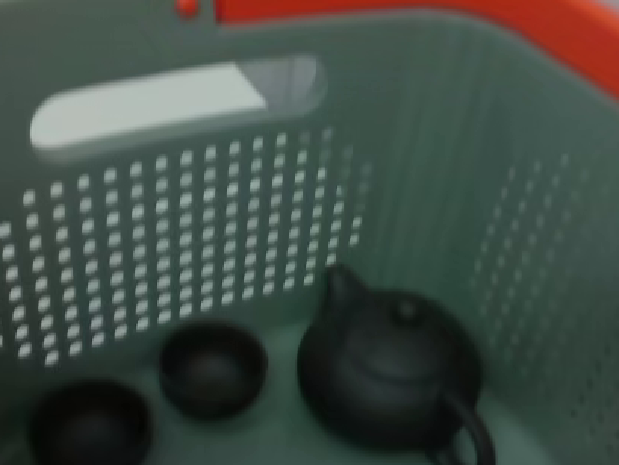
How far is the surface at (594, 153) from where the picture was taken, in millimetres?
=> Estimated at 342 mm.
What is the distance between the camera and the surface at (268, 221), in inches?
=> About 15.3 in from the camera.
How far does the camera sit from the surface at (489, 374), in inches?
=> It's 16.9 in away.
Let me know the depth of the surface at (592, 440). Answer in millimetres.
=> That's 378 mm.
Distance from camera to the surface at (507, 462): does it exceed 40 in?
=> no
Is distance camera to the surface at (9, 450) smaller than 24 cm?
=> no
